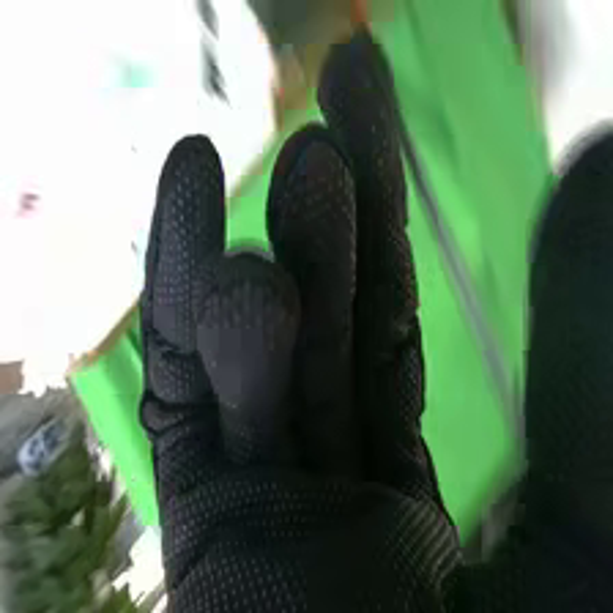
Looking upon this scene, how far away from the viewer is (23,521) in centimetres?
221.1

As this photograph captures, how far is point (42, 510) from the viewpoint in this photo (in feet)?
7.35

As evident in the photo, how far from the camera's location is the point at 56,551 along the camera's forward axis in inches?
87.32

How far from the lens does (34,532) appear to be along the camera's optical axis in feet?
7.25

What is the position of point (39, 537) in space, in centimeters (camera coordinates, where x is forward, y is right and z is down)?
(221.0, -194.3, 94.5)

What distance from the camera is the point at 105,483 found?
2.44m

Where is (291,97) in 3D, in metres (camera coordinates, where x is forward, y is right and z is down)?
(0.335, -0.020, -0.127)

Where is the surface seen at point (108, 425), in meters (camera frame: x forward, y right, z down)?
(1.222, -0.803, 0.271)

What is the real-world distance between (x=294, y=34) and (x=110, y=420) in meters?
1.28

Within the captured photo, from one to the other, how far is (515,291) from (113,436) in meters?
1.70

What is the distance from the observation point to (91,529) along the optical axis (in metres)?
2.33

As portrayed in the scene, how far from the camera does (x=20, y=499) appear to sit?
7.291ft

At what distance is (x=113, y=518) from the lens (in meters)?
2.40

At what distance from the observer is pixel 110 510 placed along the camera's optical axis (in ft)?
7.89
